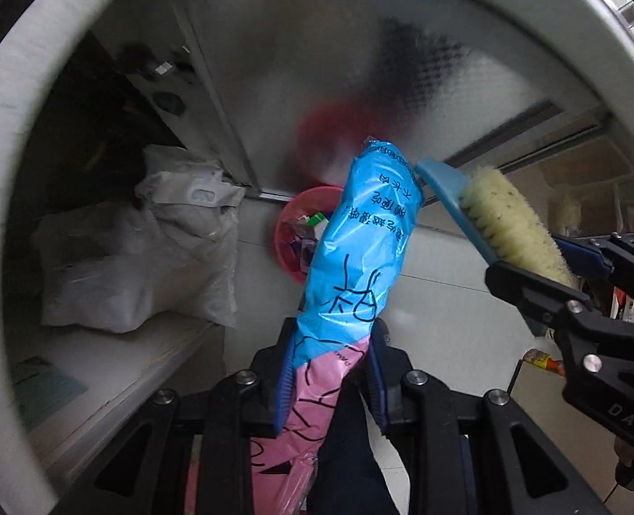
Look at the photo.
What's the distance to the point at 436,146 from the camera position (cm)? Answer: That's 29.7 cm.
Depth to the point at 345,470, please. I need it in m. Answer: 0.355 m or so.
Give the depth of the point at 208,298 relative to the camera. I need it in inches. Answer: Roughly 22.2 in from the viewpoint.
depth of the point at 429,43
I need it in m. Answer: It's about 0.134 m away.
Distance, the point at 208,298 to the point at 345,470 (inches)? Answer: That's roughly 17.4 in.
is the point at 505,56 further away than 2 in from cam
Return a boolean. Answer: True
